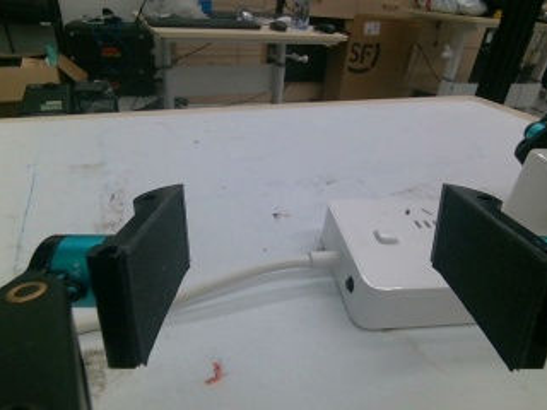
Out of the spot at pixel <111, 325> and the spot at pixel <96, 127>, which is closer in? It looks like the spot at pixel <111, 325> is nearer.
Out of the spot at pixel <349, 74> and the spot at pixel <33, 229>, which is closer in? It looks like the spot at pixel <33, 229> is nearer.
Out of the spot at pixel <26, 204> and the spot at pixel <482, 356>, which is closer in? It looks like the spot at pixel <482, 356> is nearer.
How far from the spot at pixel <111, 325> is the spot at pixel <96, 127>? Roughly 389 mm.
